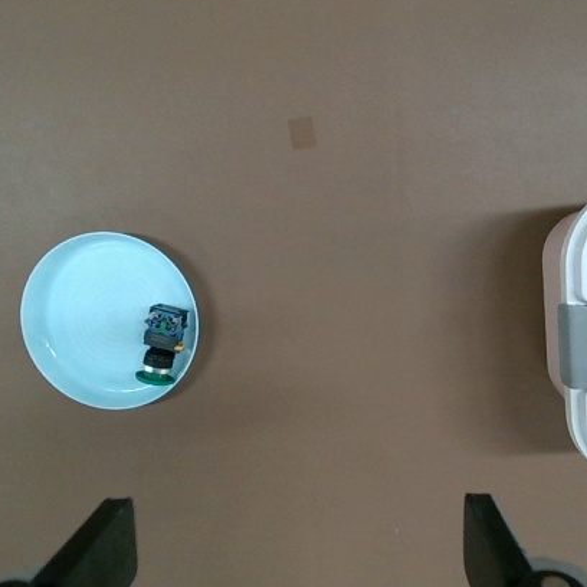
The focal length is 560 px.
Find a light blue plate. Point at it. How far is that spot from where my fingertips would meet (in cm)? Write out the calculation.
Where the fingertips would meet: pixel (303, 506), depth ≈ 16.4 cm
Light blue plate: pixel (92, 288), depth ≈ 58.1 cm
Forward = object depth - fingertip depth = 58.1 - 16.4 = 41.7 cm
Right of the fingertips ≈ -24.6 cm
Down from the fingertips ≈ -7.0 cm
Total distance = √(forward² + right² + down²) = √(41.7² + (-24.6)² + (-7.0)²) = 48.9 cm
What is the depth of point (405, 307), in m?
0.57
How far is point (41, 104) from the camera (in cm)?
56.0
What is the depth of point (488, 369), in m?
0.58
